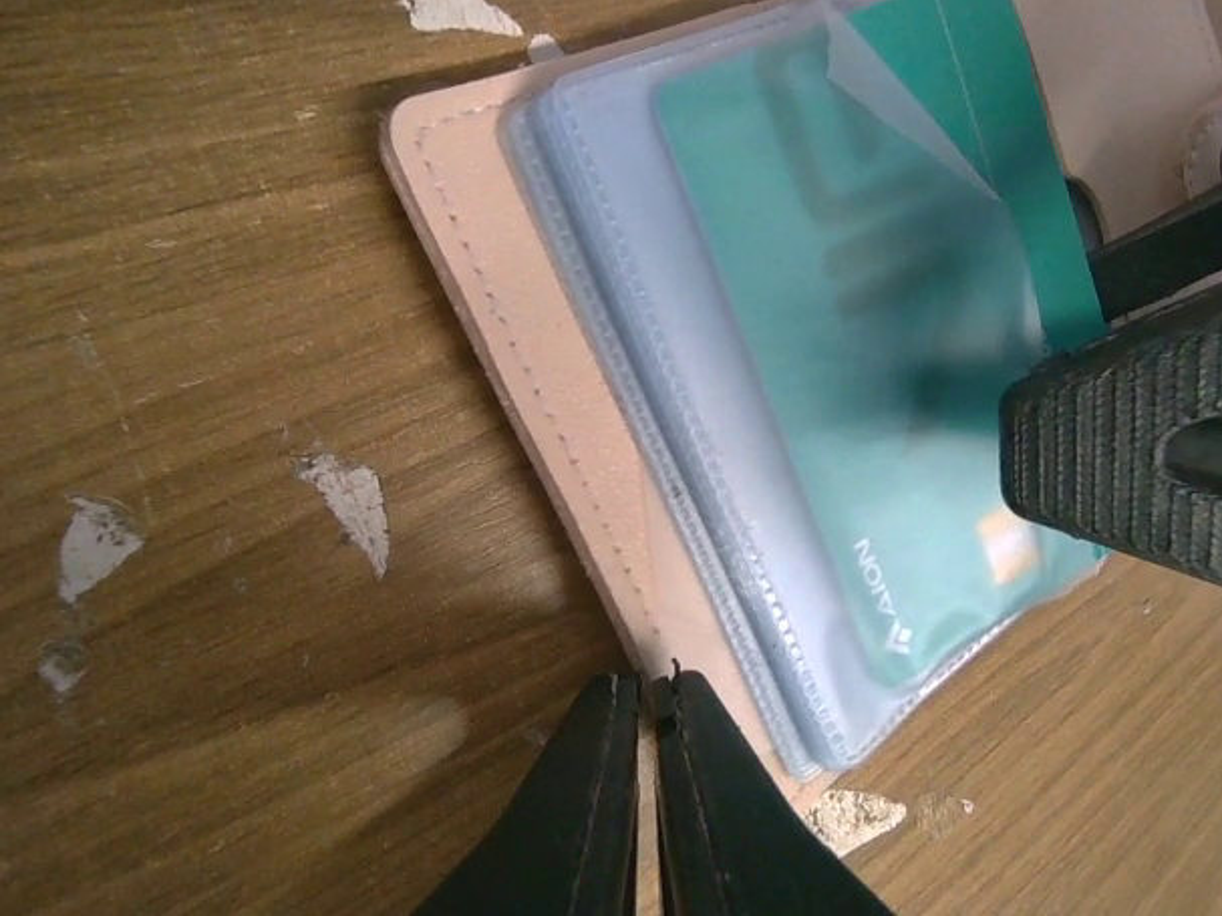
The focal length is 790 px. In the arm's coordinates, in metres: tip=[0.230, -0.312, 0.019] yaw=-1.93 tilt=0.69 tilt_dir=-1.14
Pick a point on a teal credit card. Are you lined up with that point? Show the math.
Teal credit card: at (866, 160)
Going straight down, the gripper lands at: (640, 720)
Offset right in the picture: about 0.028 m
Offset up in the picture: about 0.070 m
Picture right, in the arm's axes = (cos(yaw), sin(yaw)) = (cos(-1.93), sin(-1.93)) = (-0.352, -0.936)
Picture up, in the arm's axes = (-sin(yaw), cos(yaw)) = (0.936, -0.352)
Move = offset right * picture right + offset up * picture up = 0.028 * (-0.352, -0.936) + 0.070 * (0.936, -0.352) = (0.056, -0.051) m
New position = tip + move = (0.230, -0.312) + (0.056, -0.051) = (0.286, -0.363) m
Distance to move = sqrt(0.056^2 + (-0.051)^2) = 0.076 m
Lined up (within 0.02 m)? 0.076 >= 0.02, so no
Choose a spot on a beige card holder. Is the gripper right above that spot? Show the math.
Beige card holder: at (1142, 101)
Going straight down, the gripper lands at: (640, 720)
Offset right in the picture: about 0.120 m
Offset up in the picture: about 0.104 m
Picture right, in the arm's axes = (cos(yaw), sin(yaw)) = (cos(-1.93), sin(-1.93)) = (-0.352, -0.936)
Picture up, in the arm's axes = (-sin(yaw), cos(yaw)) = (0.936, -0.352)
Move = offset right * picture right + offset up * picture up = 0.120 * (-0.352, -0.936) + 0.104 * (0.936, -0.352) = (0.055, -0.149) m
New position = tip + move = (0.230, -0.312) + (0.055, -0.149) = (0.285, -0.461) m
Distance to move = sqrt(0.055^2 + (-0.149)^2) = 0.159 m
Lined up (within 0.02 m)? 0.159 >= 0.02, so no
